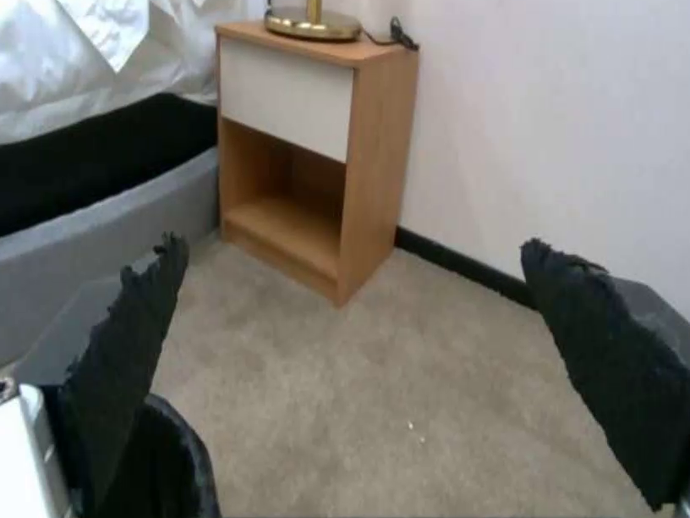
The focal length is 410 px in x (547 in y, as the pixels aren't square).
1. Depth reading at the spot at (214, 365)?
32.3 inches
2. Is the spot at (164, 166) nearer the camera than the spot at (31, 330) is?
no
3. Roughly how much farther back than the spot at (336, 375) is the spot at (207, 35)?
6.2 inches
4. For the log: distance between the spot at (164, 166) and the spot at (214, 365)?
15.6 inches
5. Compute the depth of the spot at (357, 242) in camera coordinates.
39.3 inches
